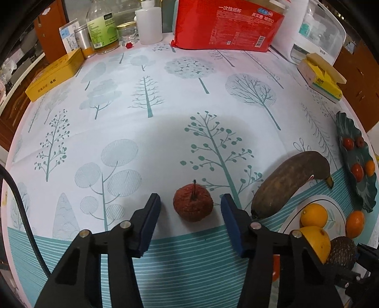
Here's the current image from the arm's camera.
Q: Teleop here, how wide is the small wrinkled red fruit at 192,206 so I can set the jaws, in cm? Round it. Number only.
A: 3
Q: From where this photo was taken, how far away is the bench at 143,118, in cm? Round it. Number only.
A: 16
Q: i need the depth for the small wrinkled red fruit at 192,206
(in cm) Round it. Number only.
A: 10
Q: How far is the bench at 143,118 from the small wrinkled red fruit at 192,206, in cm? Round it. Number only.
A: 12
